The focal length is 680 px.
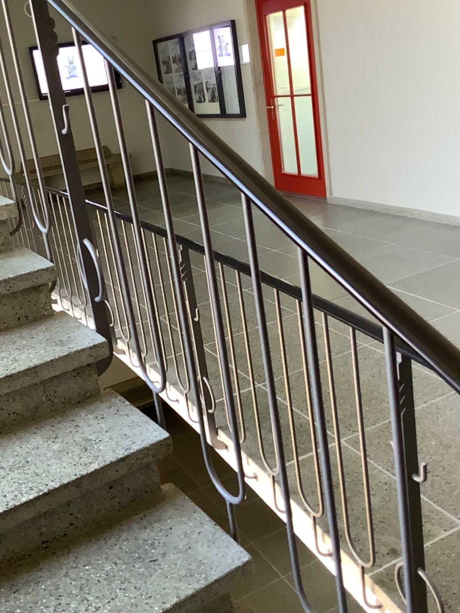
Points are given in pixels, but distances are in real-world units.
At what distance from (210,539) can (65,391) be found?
0.57 m

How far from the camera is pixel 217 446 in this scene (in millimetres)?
3142

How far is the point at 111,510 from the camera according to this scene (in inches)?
63.4

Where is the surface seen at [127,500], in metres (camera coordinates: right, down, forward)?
(-0.24, 0.46, 1.63)

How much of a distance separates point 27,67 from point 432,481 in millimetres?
1498

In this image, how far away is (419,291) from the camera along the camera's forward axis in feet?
14.3

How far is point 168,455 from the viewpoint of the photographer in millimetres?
1637

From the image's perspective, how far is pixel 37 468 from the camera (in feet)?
5.08

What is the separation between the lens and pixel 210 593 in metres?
1.44

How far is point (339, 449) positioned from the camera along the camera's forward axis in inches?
81.6

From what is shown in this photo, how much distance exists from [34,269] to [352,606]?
154 cm

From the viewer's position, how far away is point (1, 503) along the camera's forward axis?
4.73 feet

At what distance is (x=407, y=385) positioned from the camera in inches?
65.7

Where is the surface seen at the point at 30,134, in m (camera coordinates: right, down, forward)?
(-0.57, -0.50, 1.93)

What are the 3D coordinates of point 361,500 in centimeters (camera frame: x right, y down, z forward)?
(39, 57, 205)
